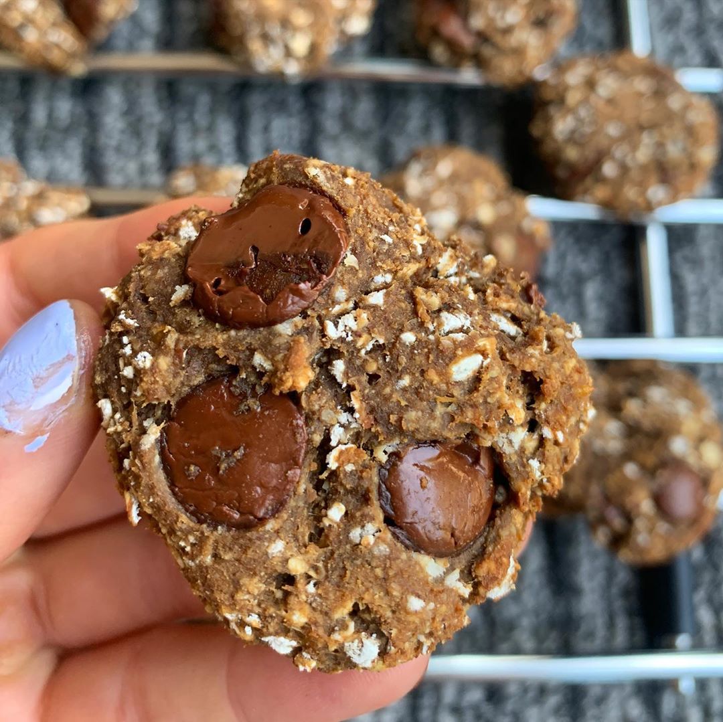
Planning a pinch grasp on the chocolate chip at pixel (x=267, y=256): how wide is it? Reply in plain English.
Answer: The estimated width of the chocolate chip at pixel (x=267, y=256) is 2.2 centimeters.
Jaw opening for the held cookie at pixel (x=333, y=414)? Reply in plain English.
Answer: The real width of the held cookie at pixel (x=333, y=414) is roughly 6.6 centimeters.
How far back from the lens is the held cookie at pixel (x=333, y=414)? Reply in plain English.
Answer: The z-distance from the camera to the held cookie at pixel (x=333, y=414) is 15.6 centimeters.
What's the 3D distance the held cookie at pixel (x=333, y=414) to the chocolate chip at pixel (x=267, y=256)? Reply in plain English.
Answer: The direct distance between the held cookie at pixel (x=333, y=414) and the chocolate chip at pixel (x=267, y=256) works out to 2.3 centimeters.
